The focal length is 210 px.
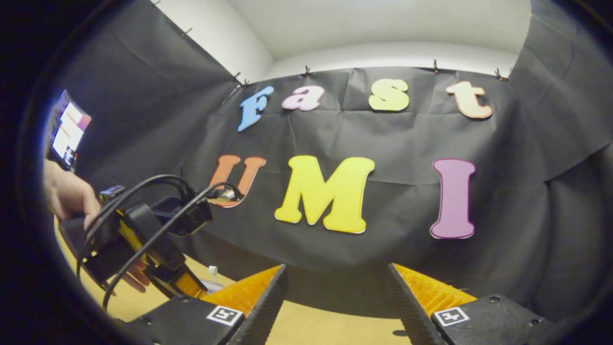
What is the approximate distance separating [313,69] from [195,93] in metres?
0.946

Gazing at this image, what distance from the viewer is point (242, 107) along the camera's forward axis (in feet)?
4.537

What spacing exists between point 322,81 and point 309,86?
3.39 inches

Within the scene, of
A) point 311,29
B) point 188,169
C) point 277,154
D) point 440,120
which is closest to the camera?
point 440,120

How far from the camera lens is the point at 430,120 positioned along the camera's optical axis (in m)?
0.714

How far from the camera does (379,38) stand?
1.629m

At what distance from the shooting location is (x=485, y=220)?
442 millimetres

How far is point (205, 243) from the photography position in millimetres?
837

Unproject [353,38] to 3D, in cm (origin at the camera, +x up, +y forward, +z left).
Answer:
(173.4, 174.1, -43.1)

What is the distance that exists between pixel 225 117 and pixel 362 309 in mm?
1556

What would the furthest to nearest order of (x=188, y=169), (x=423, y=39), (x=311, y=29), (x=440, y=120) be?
1. (x=311, y=29)
2. (x=423, y=39)
3. (x=188, y=169)
4. (x=440, y=120)

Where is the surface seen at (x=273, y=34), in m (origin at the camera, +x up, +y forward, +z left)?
(1.915, 1.902, 0.515)

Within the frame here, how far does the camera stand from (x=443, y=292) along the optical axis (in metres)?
0.077

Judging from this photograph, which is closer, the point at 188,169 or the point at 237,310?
the point at 237,310

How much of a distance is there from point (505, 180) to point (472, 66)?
4.778 feet

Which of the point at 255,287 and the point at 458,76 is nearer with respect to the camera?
the point at 255,287

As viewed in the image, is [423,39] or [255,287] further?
[423,39]

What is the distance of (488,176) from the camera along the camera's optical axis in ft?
1.602

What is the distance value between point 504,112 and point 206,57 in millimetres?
2046

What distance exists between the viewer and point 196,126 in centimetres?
138.6

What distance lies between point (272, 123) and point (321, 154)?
0.433m

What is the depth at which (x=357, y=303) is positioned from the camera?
51.4cm

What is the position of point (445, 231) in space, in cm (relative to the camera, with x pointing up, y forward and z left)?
(-21.0, 48.9, -42.3)
